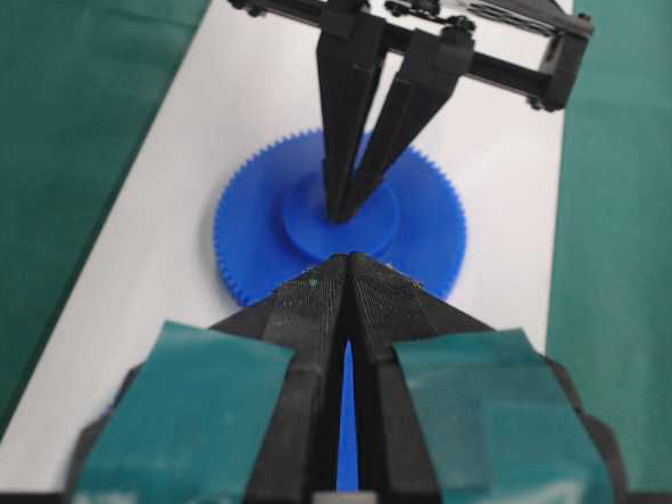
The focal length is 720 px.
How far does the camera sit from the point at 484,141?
393 millimetres

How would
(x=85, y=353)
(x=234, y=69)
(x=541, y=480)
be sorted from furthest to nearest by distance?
(x=234, y=69)
(x=85, y=353)
(x=541, y=480)

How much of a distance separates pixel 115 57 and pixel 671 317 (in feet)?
1.118

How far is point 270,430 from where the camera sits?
0.236 ft

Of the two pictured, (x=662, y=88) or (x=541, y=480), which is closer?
(x=541, y=480)

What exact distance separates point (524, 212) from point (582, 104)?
96 millimetres

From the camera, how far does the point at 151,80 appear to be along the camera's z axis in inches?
16.68

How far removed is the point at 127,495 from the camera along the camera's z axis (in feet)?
0.212

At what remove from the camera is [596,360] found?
1.110 ft

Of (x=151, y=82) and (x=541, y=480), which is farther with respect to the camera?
(x=151, y=82)

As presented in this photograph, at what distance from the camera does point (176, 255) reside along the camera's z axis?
35.1cm

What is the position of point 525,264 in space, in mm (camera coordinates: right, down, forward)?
(92, 6, 354)

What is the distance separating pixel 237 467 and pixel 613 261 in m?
0.336

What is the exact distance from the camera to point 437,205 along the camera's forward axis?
1.166ft

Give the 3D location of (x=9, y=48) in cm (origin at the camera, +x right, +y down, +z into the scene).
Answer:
(-19.9, -12.4, 43.7)

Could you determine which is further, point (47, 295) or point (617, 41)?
point (617, 41)

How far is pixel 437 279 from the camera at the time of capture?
0.332 m

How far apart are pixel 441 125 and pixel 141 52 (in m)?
0.187

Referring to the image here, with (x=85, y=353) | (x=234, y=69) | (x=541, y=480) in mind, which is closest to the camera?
(x=541, y=480)

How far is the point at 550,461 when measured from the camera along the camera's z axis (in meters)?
0.067

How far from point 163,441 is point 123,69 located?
395mm

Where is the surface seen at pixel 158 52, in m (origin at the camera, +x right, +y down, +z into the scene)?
(-0.108, -0.121, 0.436)

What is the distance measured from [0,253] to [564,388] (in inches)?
13.52
